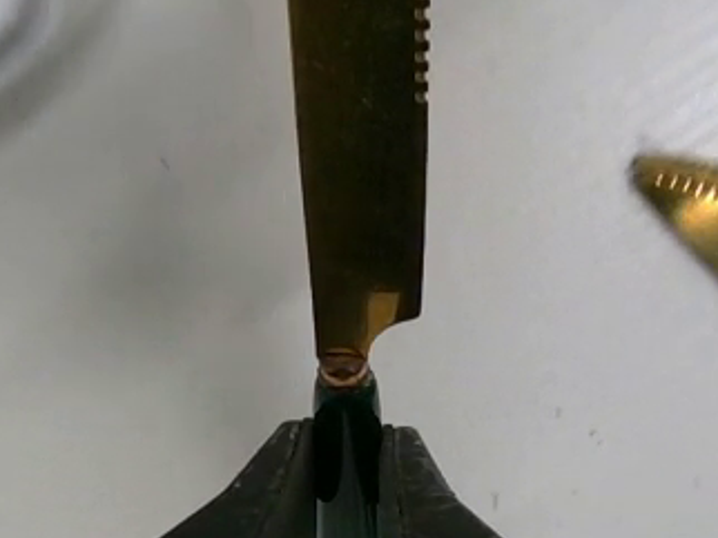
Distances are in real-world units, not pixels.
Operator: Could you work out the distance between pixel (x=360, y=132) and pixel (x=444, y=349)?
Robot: 0.094 m
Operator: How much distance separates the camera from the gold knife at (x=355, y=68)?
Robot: 0.110 m
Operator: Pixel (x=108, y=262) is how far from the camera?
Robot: 0.192 m
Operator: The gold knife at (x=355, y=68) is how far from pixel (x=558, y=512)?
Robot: 0.149 m
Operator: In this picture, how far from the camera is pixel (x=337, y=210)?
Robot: 0.118 m
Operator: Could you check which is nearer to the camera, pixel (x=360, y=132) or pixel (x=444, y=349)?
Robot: pixel (x=360, y=132)
